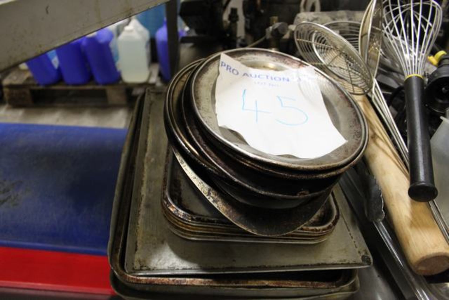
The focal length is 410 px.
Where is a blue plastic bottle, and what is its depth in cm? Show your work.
Location: (164, 50)
Opposite edges: (164, 79), (165, 20)
Apparent span = sqrt((165 - 164)**2 + (79 - 20)**2) = 59 px
True span ~ 24.1 cm
Distance from the camera = focal length * true span / apparent span = 410 * 24.1 / 59 = 167.5 cm
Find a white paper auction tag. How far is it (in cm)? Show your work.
Location: (275, 109)
Opposite edges: (217, 79), (343, 143)
Apparent span = sqrt((343 - 217)**2 + (143 - 79)**2) = 141 px
True span ~ 21.6 cm
Distance from the camera = focal length * true span / apparent span = 410 * 21.6 / 141 = 62.8 cm
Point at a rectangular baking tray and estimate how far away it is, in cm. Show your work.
Location: (218, 255)
Opposite edges: (132, 205), (369, 264)
Apparent span = sqrt((369 - 132)**2 + (264 - 205)**2) = 244 px
True span ~ 36.7 cm
Distance from the camera = focal length * true span / apparent span = 410 * 36.7 / 244 = 61.7 cm
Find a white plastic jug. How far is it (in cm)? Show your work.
Location: (134, 55)
Opposite edges: (129, 24), (137, 82)
Apparent span = sqrt((137 - 129)**2 + (82 - 24)**2) = 59 px
True span ~ 23.7 cm
Distance from the camera = focal length * true span / apparent span = 410 * 23.7 / 59 = 164.7 cm
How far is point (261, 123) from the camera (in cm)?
60.8
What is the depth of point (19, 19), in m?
0.453
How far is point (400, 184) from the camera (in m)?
0.614
